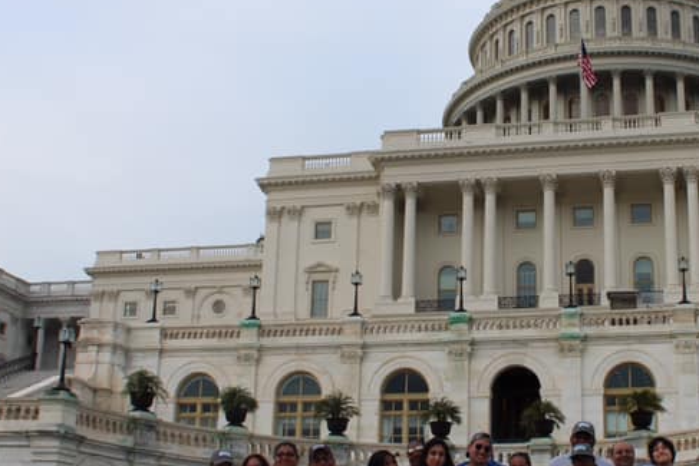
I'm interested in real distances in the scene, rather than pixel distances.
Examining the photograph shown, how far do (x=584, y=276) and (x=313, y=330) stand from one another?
86.6ft

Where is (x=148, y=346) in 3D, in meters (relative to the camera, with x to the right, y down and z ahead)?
(-9.11, 5.18, 54.44)

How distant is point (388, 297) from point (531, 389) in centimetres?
2317

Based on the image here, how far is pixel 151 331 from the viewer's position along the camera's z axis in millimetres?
54689

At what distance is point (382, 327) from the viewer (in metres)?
52.2

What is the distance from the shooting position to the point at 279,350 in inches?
2069

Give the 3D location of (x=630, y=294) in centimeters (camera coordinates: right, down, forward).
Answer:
(1587, 349, 6479)

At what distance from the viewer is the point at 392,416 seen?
166ft

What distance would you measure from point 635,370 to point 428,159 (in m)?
30.7

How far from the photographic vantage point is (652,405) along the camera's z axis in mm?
35743

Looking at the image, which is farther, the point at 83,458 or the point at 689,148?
the point at 689,148

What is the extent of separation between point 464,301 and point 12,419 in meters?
41.5

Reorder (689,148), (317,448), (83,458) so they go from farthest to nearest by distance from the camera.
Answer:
(689,148), (83,458), (317,448)

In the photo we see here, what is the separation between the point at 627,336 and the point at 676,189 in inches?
1088

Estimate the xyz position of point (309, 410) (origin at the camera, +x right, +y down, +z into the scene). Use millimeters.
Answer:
(-1748, 7849, 51839)

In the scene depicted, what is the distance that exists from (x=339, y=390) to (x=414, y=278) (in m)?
24.6

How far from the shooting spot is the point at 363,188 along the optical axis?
80.3m

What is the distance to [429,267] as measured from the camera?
253 ft

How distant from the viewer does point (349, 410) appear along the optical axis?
42246 millimetres

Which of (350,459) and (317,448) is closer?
(317,448)

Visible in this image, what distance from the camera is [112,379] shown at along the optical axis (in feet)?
176

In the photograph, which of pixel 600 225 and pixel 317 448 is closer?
pixel 317 448

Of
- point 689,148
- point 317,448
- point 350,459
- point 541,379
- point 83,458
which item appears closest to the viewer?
point 317,448
